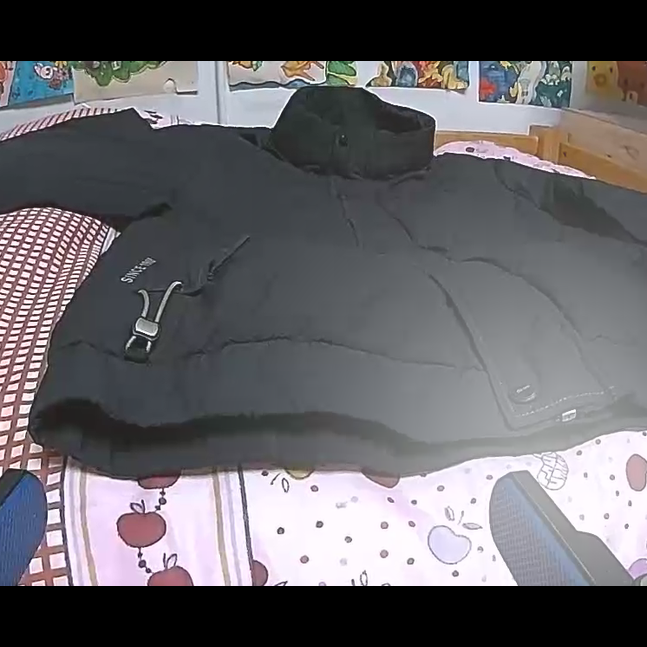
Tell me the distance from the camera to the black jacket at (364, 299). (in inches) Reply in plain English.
I'd estimate 11.0 inches.
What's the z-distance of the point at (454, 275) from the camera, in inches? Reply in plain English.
Depth: 12.6 inches.
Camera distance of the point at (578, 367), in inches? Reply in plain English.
The depth is 9.8 inches.
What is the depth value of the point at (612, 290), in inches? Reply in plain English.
That's 12.5 inches.
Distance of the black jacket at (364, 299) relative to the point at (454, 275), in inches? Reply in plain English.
~2.9 inches
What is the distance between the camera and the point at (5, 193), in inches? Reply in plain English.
It's roughly 16.6 inches from the lens.
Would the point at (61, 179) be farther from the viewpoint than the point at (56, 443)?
Yes.
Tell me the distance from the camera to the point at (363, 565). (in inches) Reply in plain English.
It's about 7.5 inches away.
